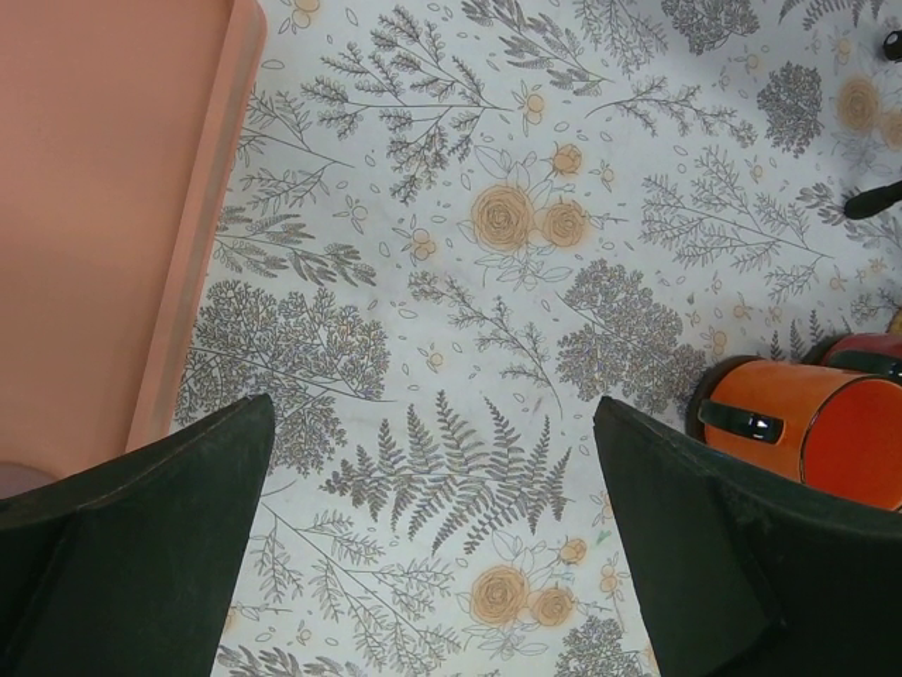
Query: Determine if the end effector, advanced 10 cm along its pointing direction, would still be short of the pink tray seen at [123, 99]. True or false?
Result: true
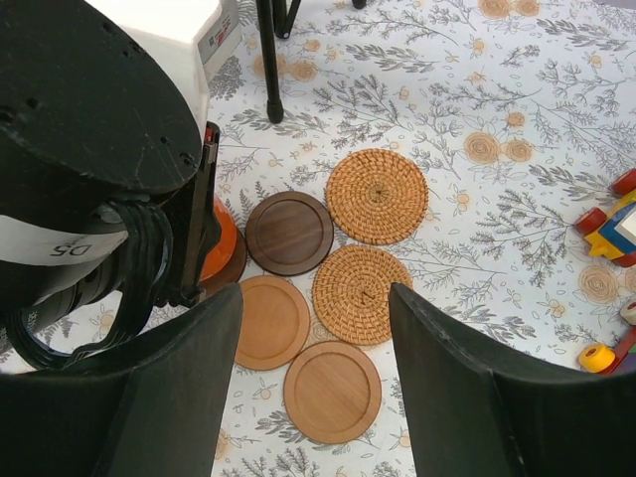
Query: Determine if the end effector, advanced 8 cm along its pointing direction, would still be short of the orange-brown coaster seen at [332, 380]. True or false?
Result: false
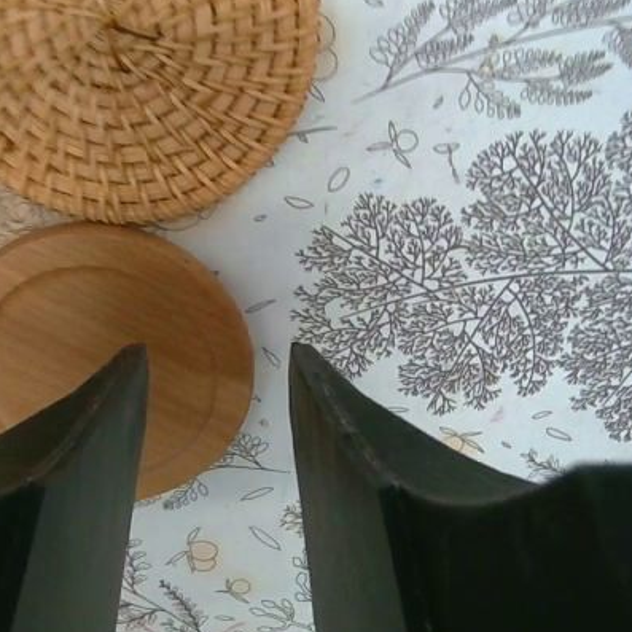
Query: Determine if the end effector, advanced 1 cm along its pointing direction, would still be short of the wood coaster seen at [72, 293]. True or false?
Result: true
